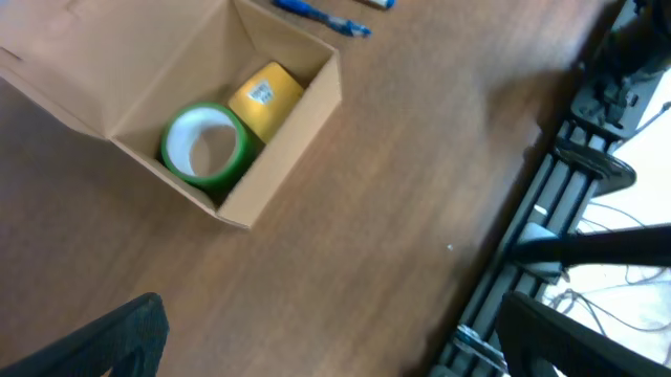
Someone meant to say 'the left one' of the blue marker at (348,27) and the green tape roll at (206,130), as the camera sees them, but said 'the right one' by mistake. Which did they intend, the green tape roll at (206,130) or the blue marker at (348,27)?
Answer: The green tape roll.
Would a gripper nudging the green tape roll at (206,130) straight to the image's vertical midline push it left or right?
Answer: Right.
